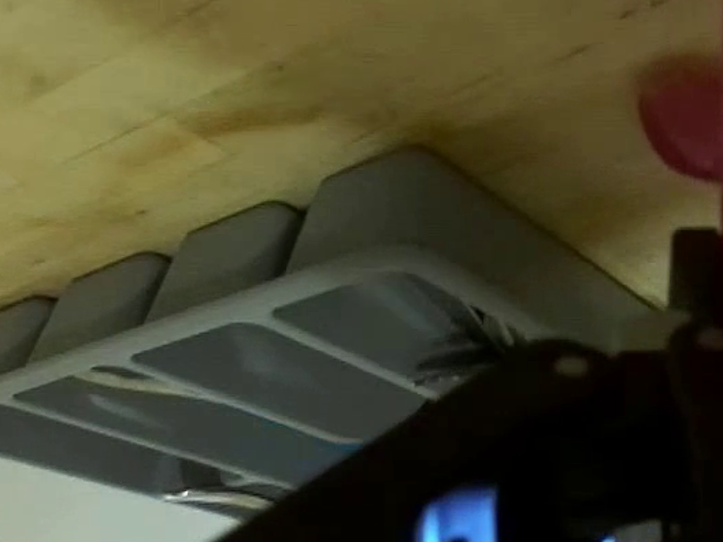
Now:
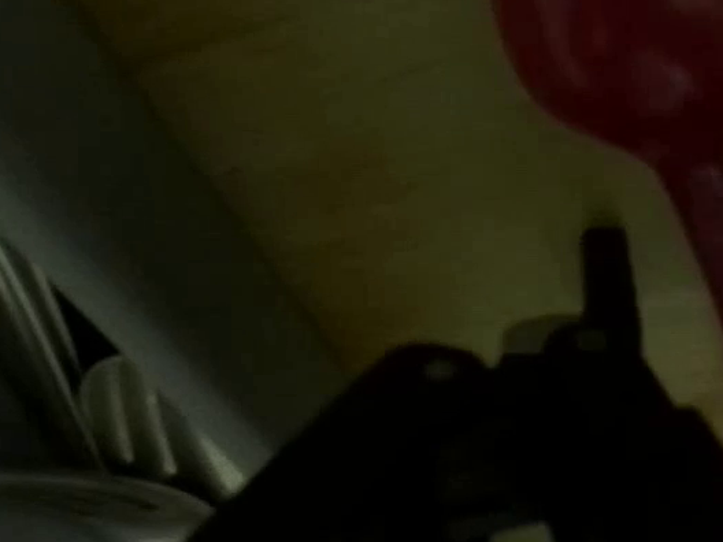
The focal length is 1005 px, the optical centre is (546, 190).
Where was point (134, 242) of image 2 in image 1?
[511, 282]
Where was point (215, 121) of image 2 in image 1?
[522, 191]
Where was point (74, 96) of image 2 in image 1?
[470, 223]
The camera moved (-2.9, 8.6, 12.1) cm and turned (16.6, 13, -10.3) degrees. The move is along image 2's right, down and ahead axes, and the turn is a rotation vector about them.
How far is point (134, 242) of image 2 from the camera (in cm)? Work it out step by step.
In image 1: (511, 282)
Lens distortion: small
Corrected for the turn = (511, 282) rotated by (-16.6, -13, 10.3) degrees = (219, 571)
Shift in y = 571 - 242 = 329 px
Pixels from centre = 571 - 190 = 381 px
Depth = (focal length * move down - pixels from centre * move ahead) / shift = (1005 * 8.6 - 381 * 12.1) / 329 = (8643 - 4610.1) / 329 = 4032.9 / 329 = 12.3 cm
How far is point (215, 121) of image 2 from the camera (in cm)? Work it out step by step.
In image 1: (522, 191)
Lens distortion: small
Corrected for the turn = (522, 191) rotated by (-16.6, -13, 10.3) degrees = (254, 469)
Shift in y = 469 - 121 = 348 px
Pixels from centre = 469 - 190 = 279 px
Depth = (focal length * move down - pixels from centre * move ahead) / shift = (1005 * 8.6 - 279 * 12.1) / 348 = (8643 - 3375.9) / 348 = 5267.1 / 348 = 15.1 cm
